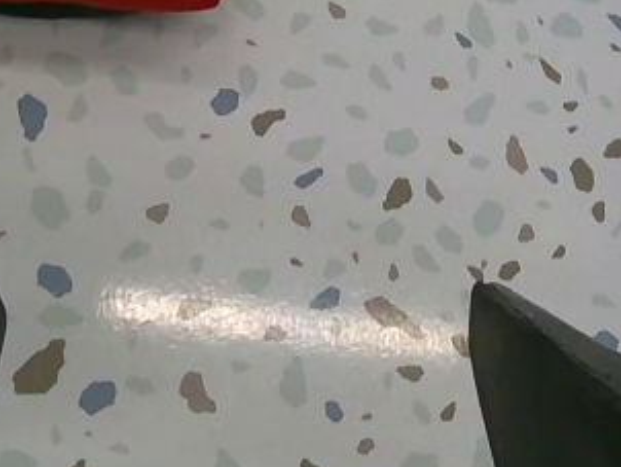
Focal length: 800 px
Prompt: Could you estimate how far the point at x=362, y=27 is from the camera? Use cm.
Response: Approximately 41.1 centimetres

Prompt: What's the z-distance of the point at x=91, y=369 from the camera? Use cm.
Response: Approximately 33.0 centimetres

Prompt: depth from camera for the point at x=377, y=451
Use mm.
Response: Approximately 362 millimetres

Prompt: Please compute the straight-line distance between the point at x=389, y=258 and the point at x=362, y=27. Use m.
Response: Approximately 0.121 metres

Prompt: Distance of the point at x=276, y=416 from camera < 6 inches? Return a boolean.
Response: False

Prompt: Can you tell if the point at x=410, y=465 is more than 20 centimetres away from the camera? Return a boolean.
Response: True

